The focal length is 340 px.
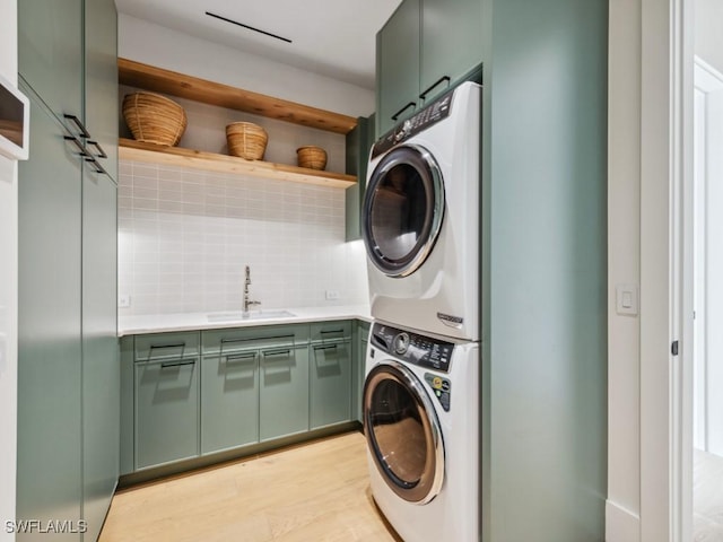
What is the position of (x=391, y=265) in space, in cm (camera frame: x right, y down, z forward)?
(13, -2, 144)

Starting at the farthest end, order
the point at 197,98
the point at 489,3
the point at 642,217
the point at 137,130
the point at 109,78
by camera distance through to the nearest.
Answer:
the point at 197,98 > the point at 137,130 > the point at 109,78 > the point at 642,217 > the point at 489,3

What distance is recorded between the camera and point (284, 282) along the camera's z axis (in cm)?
277

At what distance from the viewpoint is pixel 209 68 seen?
2430 millimetres

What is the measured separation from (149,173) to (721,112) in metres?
3.81

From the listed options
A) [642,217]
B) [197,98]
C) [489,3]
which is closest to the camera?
[489,3]

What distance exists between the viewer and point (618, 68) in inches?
57.2

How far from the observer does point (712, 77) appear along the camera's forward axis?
2092 millimetres

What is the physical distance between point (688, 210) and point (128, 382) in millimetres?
2743

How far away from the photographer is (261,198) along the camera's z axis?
268 centimetres

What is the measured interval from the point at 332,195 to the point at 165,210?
1.30m

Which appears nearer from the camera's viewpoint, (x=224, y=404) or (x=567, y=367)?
(x=567, y=367)

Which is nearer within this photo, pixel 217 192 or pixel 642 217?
pixel 642 217

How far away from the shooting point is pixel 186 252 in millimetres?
2436

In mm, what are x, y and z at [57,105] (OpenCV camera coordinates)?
(-937, -510, 1033)

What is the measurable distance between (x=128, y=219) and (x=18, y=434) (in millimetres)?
1800

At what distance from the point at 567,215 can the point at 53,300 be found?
5.97 feet

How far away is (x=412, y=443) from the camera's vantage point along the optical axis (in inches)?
55.4

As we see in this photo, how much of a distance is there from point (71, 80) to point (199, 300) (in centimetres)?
159

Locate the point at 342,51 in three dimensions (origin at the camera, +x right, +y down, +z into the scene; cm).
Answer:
(-14, -166, 253)

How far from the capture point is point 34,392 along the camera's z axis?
879 millimetres

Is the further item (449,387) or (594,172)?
(594,172)

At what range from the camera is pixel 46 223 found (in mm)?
962
